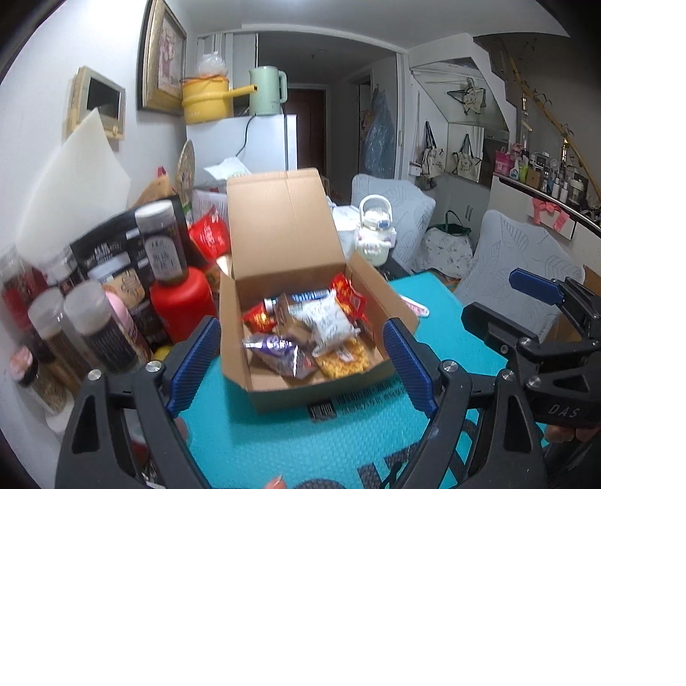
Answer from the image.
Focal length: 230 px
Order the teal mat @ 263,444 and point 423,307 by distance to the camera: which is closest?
the teal mat @ 263,444
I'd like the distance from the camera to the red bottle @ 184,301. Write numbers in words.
thirty centimetres
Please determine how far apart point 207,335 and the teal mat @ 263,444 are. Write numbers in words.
twenty-six centimetres
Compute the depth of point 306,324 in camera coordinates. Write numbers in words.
thirty-six centimetres
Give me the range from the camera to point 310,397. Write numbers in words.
twenty-eight centimetres
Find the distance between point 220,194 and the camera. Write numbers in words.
fifty-seven centimetres
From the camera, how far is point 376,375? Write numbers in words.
thirty centimetres
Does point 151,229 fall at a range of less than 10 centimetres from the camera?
nope
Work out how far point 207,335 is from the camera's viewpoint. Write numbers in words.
ten centimetres
